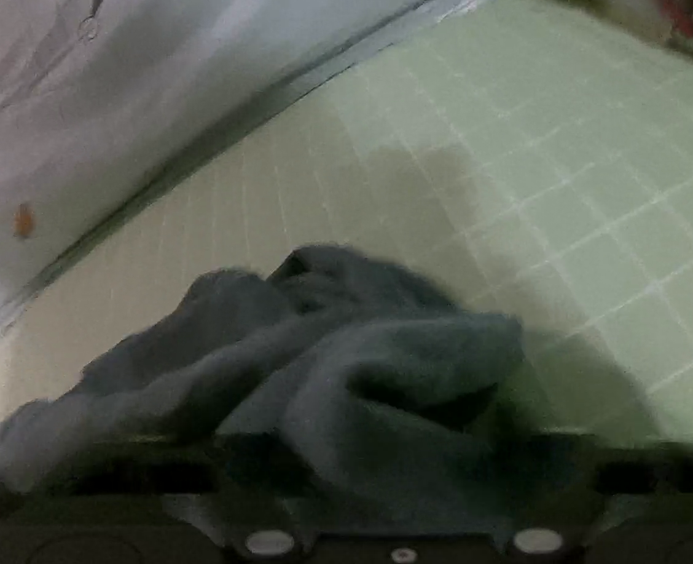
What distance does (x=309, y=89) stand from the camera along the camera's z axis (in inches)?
20.17

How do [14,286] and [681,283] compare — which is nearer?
[681,283]

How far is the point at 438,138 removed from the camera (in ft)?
1.134

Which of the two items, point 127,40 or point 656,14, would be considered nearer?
point 656,14

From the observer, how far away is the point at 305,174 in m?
0.406

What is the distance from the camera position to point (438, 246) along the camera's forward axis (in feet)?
0.932

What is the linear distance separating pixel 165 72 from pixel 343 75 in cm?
21.0

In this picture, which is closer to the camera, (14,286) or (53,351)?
(53,351)

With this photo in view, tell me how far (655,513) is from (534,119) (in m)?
0.315

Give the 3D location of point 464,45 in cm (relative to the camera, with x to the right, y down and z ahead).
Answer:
(11.3, -24.5, 41.5)

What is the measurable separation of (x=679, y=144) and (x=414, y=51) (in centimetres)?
30.8

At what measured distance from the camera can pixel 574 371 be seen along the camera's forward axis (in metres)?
0.198

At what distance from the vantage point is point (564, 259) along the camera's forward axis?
0.770 feet

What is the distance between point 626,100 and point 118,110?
1.757ft

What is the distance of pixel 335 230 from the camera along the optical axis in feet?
1.119

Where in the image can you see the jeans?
(337, 357)

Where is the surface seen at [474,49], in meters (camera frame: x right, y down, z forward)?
(0.120, -0.233, 0.401)

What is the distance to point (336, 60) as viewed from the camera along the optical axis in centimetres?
49.8
